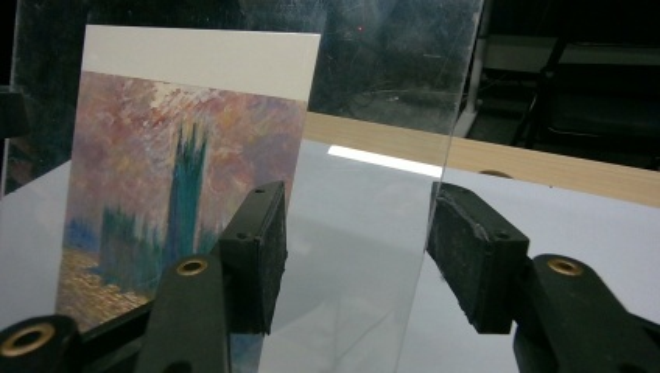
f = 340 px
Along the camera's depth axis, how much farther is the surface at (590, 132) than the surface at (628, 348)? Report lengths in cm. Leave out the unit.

78.4

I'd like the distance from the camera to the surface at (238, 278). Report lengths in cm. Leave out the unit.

7.2

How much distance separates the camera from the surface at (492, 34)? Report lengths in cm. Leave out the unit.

145.2

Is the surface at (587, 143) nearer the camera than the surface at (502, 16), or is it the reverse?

surface at (587, 143)

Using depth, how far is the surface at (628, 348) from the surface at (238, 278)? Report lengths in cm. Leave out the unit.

6.7

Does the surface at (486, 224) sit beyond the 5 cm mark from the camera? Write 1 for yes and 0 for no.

1

